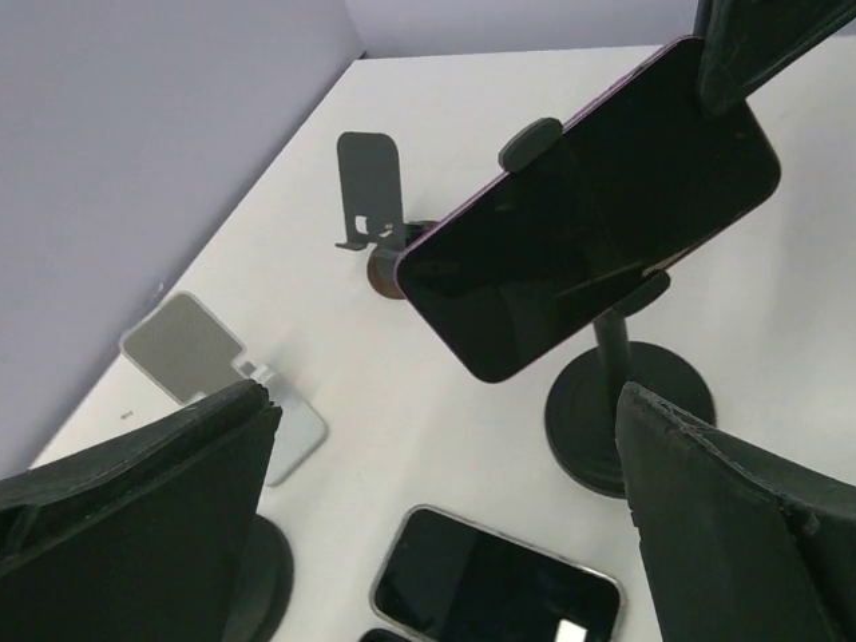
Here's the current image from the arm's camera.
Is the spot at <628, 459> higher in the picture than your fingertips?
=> no
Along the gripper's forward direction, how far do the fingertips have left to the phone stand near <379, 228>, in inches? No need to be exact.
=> about 12 inches
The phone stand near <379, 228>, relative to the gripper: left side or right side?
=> left
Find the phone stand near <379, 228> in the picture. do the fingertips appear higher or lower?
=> lower
